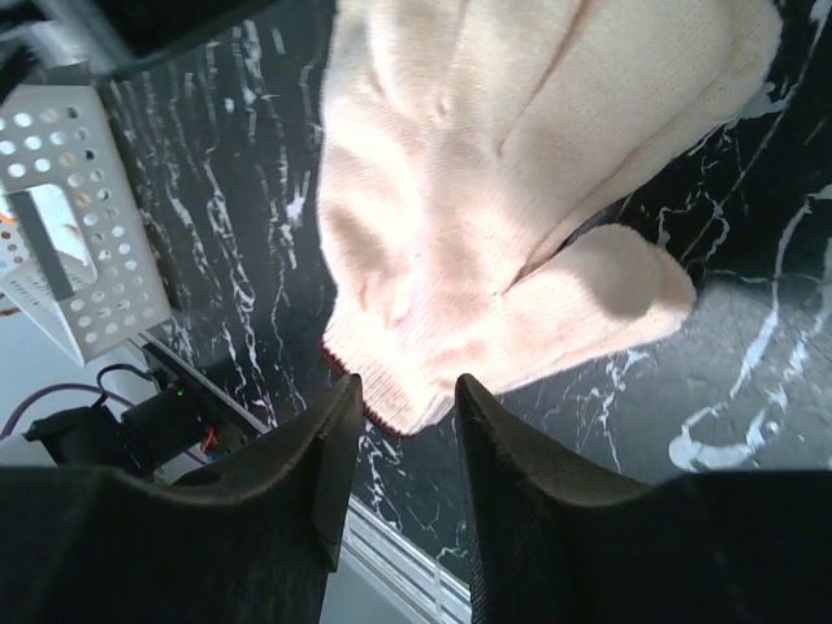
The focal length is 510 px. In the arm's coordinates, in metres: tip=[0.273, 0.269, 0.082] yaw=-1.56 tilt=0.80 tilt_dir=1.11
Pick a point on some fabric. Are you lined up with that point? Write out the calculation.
Fabric: pixel (486, 122)
Spot straight below the gripper: (500, 323)
Offset right in the image ≈ -0.012 m
Offset up in the image ≈ 0.065 m
Image right, in the arm's axes = (cos(yaw), sin(yaw)) = (cos(-1.56), sin(-1.56)) = (0.011, -1.000)
Image up, in the arm's axes = (-sin(yaw), cos(yaw)) = (1.000, 0.011)
Move = offset right · image right + offset up · image up = -0.012 · (0.011, -1.000) + 0.065 · (1.000, 0.011) = (0.065, 0.013) m
Goal = tip + move = (0.273, 0.269) + (0.065, 0.013) = (0.338, 0.282) m
Distance to move = √(0.065² + 0.013²) = 0.066 m
Lined up (within 0.02 m)? 0.066 ≥ 0.02, so no
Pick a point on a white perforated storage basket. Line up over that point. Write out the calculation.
White perforated storage basket: pixel (94, 299)
Spot straight below the gripper: (500, 323)
Offset right in the image ≈ -0.340 m
Offset up in the image ≈ -0.098 m, after correcting for the viewing angle (in raw pixels, the point is above the landing spot)
Image right, in the arm's axes = (cos(yaw), sin(yaw)) = (cos(-1.56), sin(-1.56)) = (0.011, -1.000)
Image up, in the arm's axes = (-sin(yaw), cos(yaw)) = (1.000, 0.011)
Move = offset right · image right + offset up · image up = -0.340 · (0.011, -1.000) + (-0.098) · (1.000, 0.011) = (-0.102, 0.339) m
Goal = tip + move = (0.273, 0.269) + (-0.102, 0.339) = (0.171, 0.608) m
Distance to move = √((-0.102)² + 0.339²) = 0.354 m
Already lined up (within 0.02 m)? 0.354 ≥ 0.02, so no
